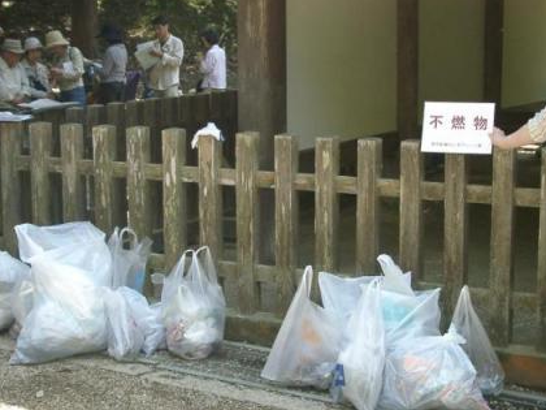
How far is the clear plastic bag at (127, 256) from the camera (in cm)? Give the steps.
Edges: (129, 227), (129, 288)
Real size ~ 33.8 cm
Size in pixels = 288 - 227 = 61 px
Focal length ~ 990 px
Distance from the camera = focal length * real size / size in pixels = 990 * 33.8 / 61 = 548.6 cm
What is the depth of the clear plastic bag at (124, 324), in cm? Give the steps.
Edges: (123, 287), (125, 361)
Real size ~ 38.3 cm
Size in pixels = sqrt((125 - 123)**2 + (361 - 287)**2) = 74 px
Distance from the camera = focal length * real size / size in pixels = 990 * 38.3 / 74 = 512.4 cm
